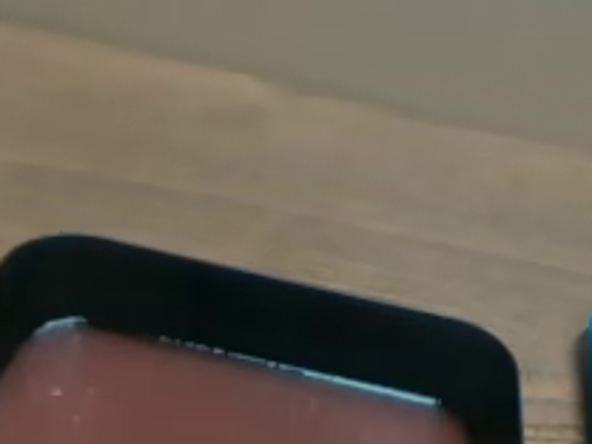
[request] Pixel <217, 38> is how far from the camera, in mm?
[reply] ~610 millimetres
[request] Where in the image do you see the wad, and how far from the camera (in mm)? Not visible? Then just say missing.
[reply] missing
